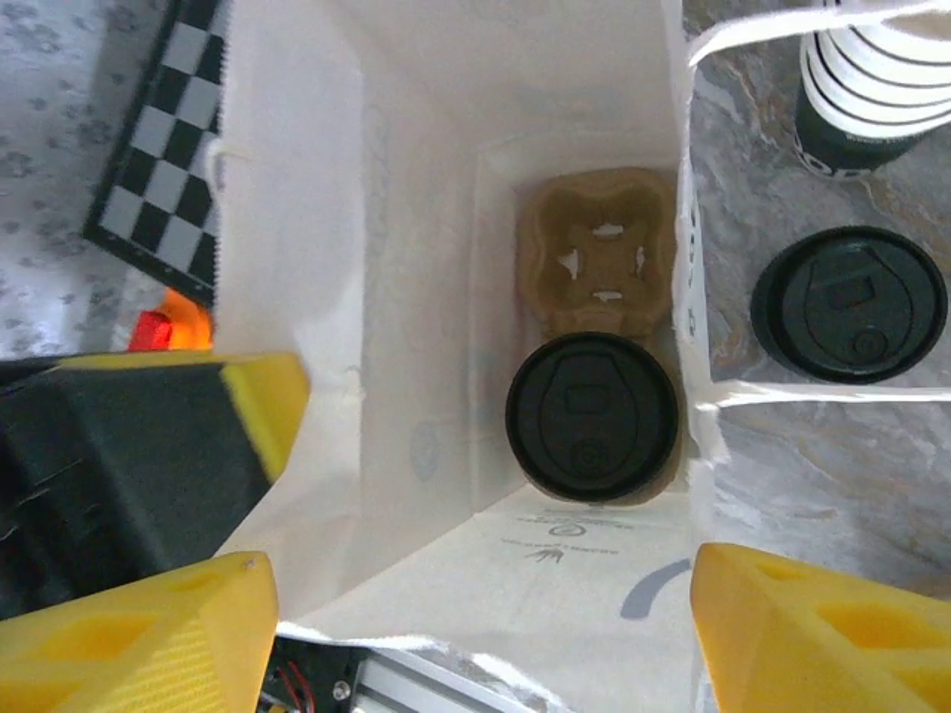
Prompt: From the gripper's perspective, how far above or below its aim is the striped cup at 875,76?
Response: up: 7.6 cm

Prompt: Tell me how far the end effector's fingertips are from the cardboard carrier at 596,253.
Response: approx. 33.3 cm

Prompt: Relative to the gripper, how far over to the left or right is the striped cup at 875,76?
Response: right: 16.7 cm

